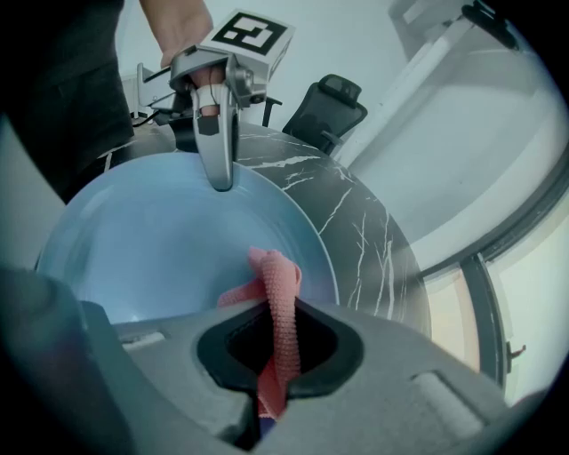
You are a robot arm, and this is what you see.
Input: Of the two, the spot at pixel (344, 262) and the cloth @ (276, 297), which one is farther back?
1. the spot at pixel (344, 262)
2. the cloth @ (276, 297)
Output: 1.
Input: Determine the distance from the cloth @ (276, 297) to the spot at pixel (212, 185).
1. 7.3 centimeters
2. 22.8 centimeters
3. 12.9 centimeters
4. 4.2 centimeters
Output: 3.
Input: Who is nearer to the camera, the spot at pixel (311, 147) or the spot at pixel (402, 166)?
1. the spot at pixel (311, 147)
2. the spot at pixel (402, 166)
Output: 1.
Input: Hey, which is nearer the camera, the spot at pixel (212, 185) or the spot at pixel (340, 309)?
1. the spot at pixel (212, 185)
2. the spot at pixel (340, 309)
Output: 2.
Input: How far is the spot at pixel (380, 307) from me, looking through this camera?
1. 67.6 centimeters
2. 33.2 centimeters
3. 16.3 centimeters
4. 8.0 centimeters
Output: 3.
